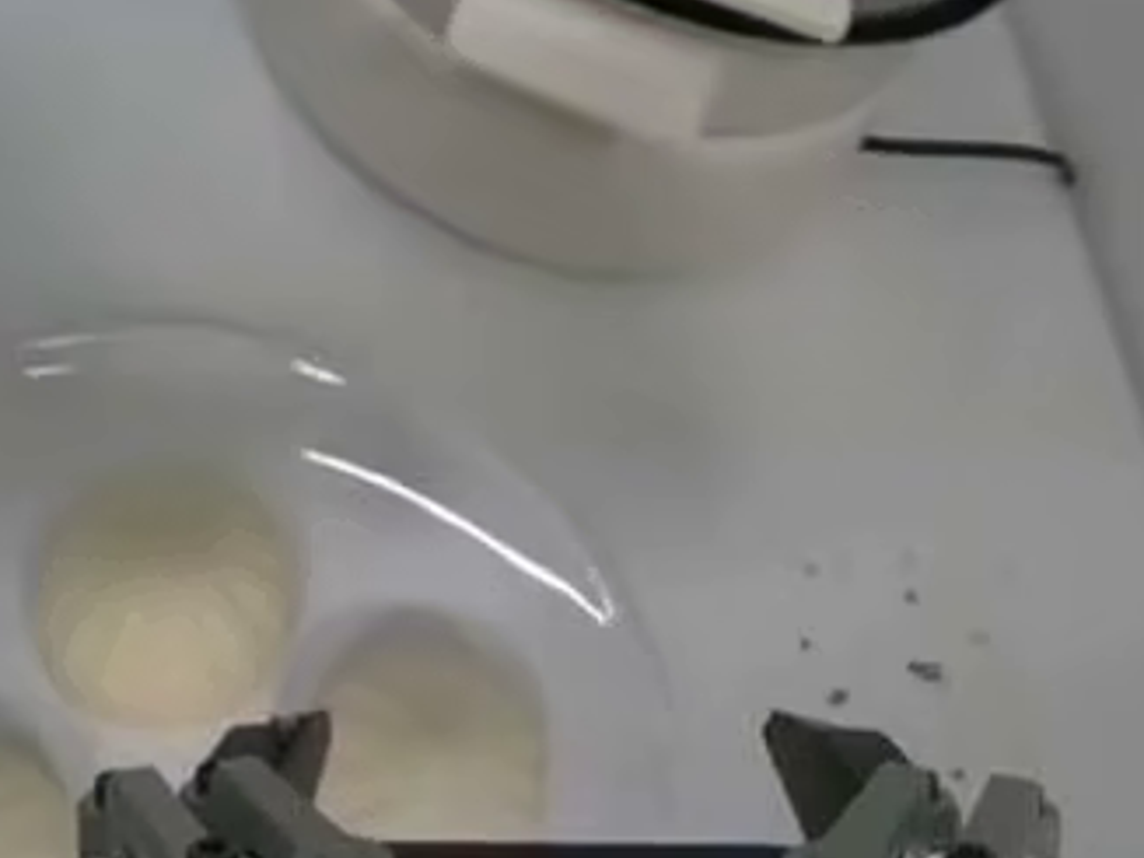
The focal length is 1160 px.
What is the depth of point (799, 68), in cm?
34.8
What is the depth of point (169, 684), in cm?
35.6
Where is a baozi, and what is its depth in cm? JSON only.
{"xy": [173, 593], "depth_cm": 36.6}
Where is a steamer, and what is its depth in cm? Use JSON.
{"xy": [662, 29], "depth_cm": 32.5}
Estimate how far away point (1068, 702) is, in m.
0.45
